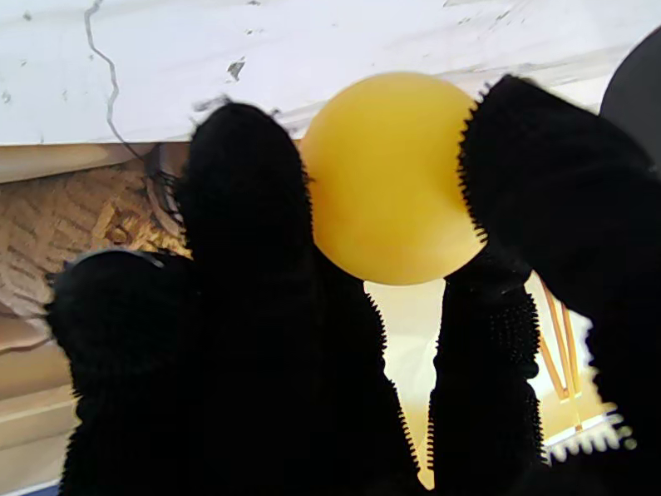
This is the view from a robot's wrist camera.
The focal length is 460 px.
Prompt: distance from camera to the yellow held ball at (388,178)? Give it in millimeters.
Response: Roughly 97 mm from the viewpoint.

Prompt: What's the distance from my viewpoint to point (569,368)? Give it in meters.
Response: Estimated at 0.593 m.

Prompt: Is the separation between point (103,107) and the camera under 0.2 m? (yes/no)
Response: No

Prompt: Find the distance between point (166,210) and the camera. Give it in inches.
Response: 18.7 in from the camera.

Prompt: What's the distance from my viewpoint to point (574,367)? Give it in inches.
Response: Somewhere near 23.5 in.

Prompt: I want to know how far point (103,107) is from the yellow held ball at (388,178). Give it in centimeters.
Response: About 29.4 cm, straight-line.

